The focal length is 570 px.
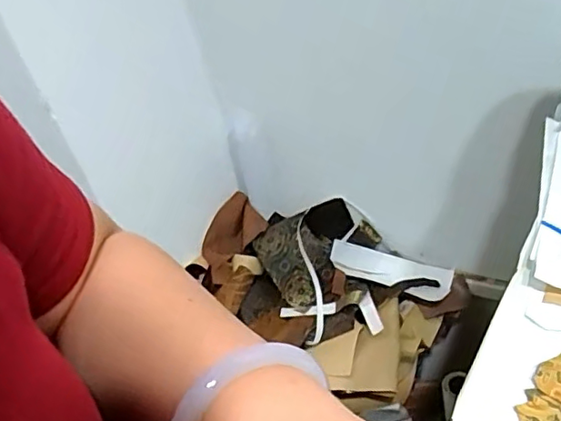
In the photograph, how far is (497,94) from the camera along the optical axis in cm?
64.9

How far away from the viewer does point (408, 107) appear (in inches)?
29.11

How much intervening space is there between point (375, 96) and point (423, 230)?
0.747ft

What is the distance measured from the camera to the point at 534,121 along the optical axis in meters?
0.653

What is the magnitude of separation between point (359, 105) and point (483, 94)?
17.3 centimetres

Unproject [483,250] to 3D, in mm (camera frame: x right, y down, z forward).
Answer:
(309, 59, 834)

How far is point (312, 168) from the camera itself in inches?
35.30

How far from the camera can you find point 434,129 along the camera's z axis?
2.442 ft

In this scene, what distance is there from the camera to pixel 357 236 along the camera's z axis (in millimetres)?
878

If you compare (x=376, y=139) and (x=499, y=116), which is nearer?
(x=499, y=116)

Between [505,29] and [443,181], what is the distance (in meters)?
0.272

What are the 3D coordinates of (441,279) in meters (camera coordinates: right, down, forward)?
(0.235, 0.099, 0.801)

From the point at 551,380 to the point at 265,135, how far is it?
0.665 m

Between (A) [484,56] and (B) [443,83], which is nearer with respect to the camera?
(A) [484,56]

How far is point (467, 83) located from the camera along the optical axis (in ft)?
2.161

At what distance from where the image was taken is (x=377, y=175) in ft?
2.785

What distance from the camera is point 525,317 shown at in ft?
1.114

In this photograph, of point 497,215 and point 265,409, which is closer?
point 265,409

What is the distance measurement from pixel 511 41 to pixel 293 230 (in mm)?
400

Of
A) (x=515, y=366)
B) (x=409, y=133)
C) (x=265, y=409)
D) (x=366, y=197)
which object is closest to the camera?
(x=265, y=409)

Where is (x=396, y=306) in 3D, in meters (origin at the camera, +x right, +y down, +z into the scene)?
(0.170, 0.138, 0.798)

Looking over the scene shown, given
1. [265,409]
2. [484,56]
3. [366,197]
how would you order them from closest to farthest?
[265,409] < [484,56] < [366,197]

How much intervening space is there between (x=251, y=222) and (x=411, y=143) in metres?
0.291
